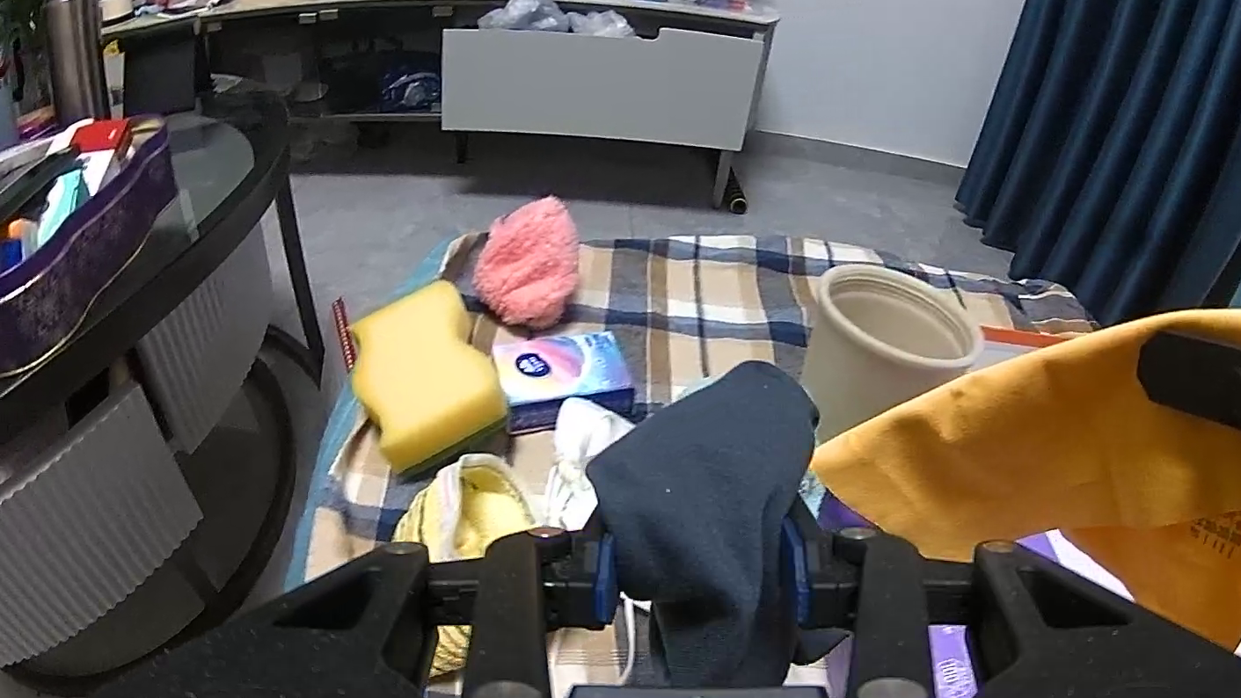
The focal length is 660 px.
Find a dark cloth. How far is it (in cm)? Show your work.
Pixel: (696, 490)
Edge pixels: (600, 513), (780, 529)
Size in pixels = √((780 − 600)² + (529 − 513)²) = 181 px
Actual size ≈ 3.4 cm
Depth = focal length × actual size ÷ size in pixels = 660 × 3.4 ÷ 181 = 12.4 cm
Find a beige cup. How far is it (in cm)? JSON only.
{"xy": [872, 367], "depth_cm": 29.0}
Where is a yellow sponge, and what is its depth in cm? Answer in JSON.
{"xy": [432, 394], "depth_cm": 30.5}
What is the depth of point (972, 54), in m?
1.60
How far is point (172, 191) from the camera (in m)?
0.38
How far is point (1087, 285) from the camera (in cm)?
120.4
